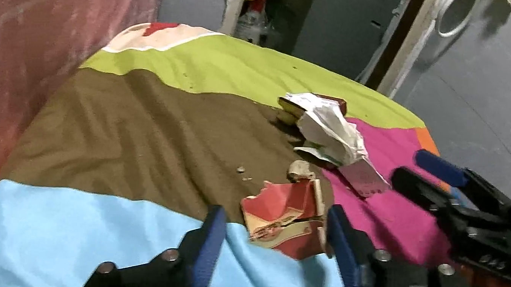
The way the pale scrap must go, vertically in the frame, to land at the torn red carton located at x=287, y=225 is down.
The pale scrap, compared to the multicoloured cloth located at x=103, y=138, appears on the right side in the image.
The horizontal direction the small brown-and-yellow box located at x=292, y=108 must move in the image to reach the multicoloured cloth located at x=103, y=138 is left.
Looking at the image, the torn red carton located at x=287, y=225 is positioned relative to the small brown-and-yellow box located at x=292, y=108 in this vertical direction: down.
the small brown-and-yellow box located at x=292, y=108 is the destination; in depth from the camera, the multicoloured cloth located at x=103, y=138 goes farther
